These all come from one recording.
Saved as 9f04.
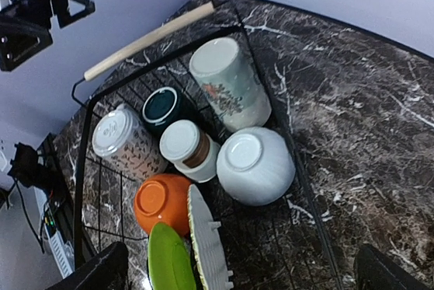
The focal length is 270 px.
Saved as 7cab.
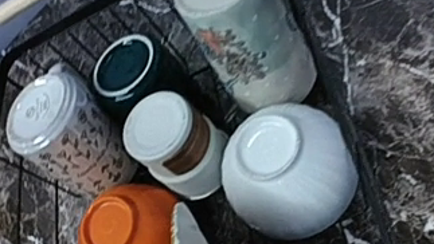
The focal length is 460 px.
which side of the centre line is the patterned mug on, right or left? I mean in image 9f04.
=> left
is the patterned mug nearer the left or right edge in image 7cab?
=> left
